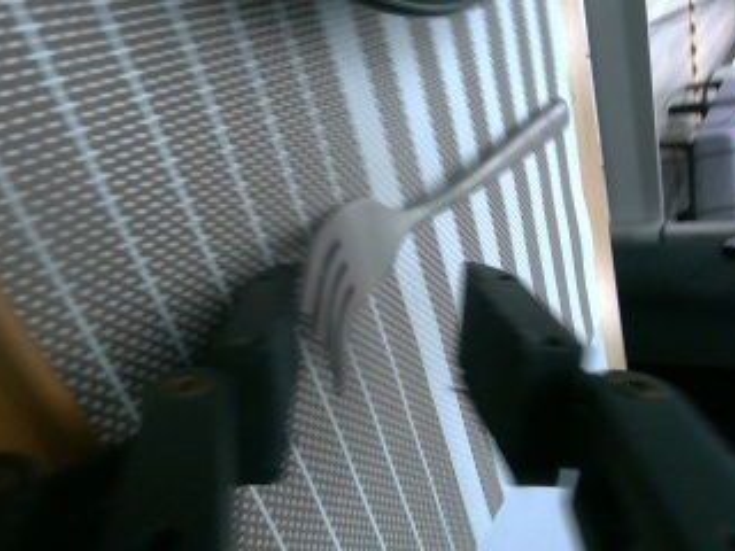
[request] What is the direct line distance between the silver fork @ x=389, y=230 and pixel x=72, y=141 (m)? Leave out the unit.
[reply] 0.075
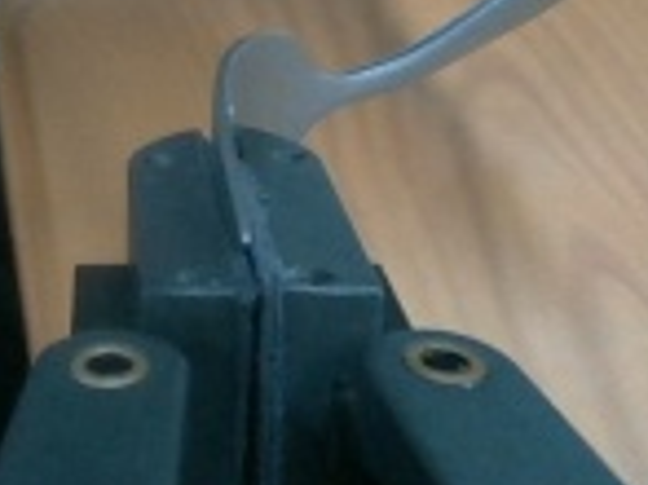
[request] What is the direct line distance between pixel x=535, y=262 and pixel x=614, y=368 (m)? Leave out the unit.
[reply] 0.032
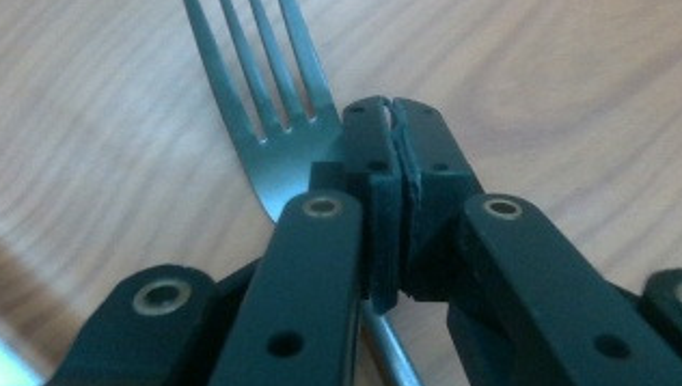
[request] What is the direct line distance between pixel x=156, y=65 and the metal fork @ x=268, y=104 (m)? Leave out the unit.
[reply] 0.025
